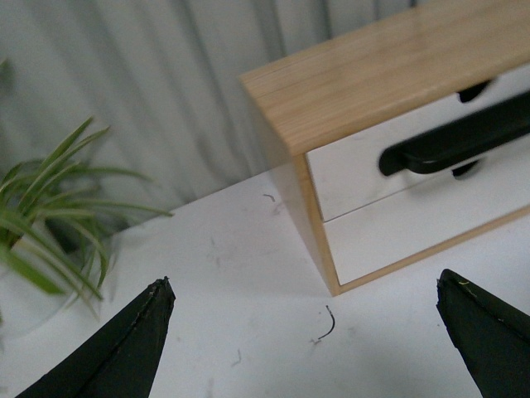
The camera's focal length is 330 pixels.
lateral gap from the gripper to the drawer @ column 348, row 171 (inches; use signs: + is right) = +2.5
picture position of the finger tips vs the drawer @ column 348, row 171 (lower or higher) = lower
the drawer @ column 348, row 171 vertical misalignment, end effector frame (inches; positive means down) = +2.0
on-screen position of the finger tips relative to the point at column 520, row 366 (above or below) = above
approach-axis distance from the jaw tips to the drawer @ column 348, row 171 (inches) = 7.3
